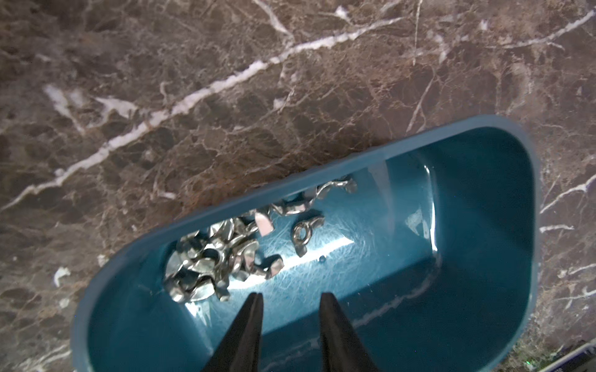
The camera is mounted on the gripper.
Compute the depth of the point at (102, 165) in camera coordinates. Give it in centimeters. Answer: 12.6
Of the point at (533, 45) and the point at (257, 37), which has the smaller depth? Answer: point at (257, 37)
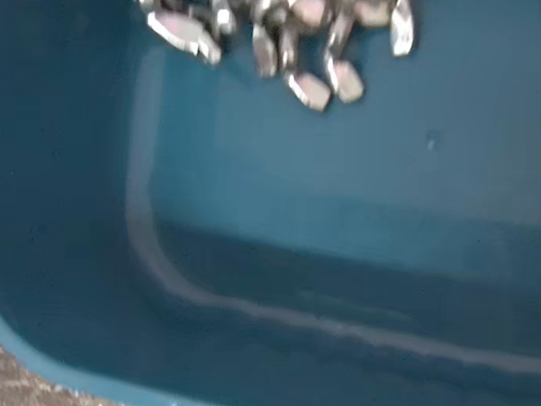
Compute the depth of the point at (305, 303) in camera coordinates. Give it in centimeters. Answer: 18.6
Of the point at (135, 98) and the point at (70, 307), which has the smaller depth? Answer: point at (70, 307)
